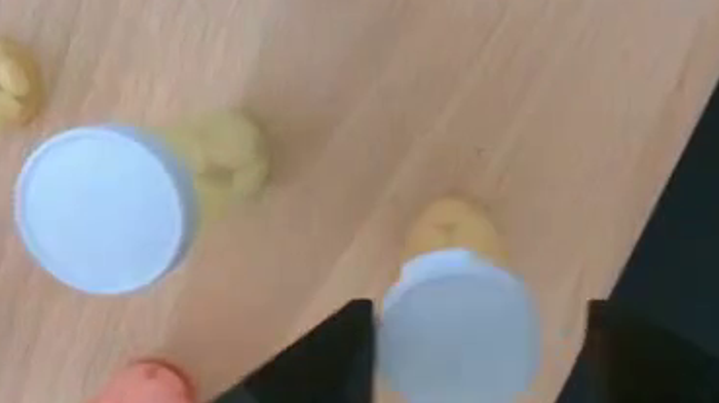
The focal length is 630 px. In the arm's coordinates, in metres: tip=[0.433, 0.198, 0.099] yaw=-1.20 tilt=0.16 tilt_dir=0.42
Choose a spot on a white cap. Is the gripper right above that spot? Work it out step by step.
White cap: at (456, 329)
Spot straight below the gripper: (493, 328)
Offset right in the picture ≈ -0.007 m
Offset up in the picture ≈ 0.005 m
Picture right, in the arm's axes = (cos(yaw), sin(yaw)) = (cos(-1.20), sin(-1.20)) = (0.362, -0.932)
Picture up, in the arm's axes = (-sin(yaw), cos(yaw)) = (0.932, 0.362)
Move = offset right × picture right + offset up × picture up = -0.007 × (0.362, -0.932) + 0.005 × (0.932, 0.362) = (0.002, 0.008) m
Goal = tip + move = (0.433, 0.198) + (0.002, 0.008) = (0.435, 0.206) m
Length of the move = √(0.002² + 0.008²) = 0.008 m
Lined up (within 0.02 m)? 0.008 < 0.02, so yes
